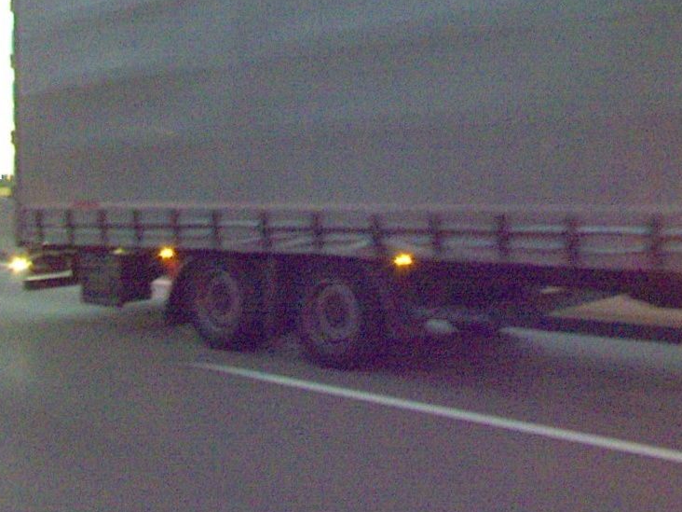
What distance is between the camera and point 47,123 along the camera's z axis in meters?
9.50

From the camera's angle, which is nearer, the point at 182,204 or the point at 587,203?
the point at 587,203

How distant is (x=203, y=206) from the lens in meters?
8.02

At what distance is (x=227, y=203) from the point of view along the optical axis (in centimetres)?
783

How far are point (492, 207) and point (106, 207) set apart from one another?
4288 millimetres

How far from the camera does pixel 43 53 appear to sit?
9506 millimetres

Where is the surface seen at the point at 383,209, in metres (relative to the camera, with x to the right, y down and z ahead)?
(0.31, -0.34, 6.76)

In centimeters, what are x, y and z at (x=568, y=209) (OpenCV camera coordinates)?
(143, -29, 584)

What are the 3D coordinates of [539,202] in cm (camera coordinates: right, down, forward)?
(127, -33, 598)

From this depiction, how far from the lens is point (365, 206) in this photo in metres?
6.86

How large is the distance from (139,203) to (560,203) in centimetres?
422

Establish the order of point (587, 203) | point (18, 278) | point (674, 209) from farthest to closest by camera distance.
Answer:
1. point (18, 278)
2. point (587, 203)
3. point (674, 209)

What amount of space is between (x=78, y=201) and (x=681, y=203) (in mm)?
5984

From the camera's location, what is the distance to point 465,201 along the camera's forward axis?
20.8 ft

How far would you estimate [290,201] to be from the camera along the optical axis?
7373mm

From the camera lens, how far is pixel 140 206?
858cm

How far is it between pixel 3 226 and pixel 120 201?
6.96ft

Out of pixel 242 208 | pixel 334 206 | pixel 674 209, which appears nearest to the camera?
pixel 674 209

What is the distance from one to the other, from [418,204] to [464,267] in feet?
1.77

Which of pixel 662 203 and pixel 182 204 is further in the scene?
pixel 182 204

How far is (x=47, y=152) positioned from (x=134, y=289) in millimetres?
1703

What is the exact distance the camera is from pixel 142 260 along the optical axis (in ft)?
29.8
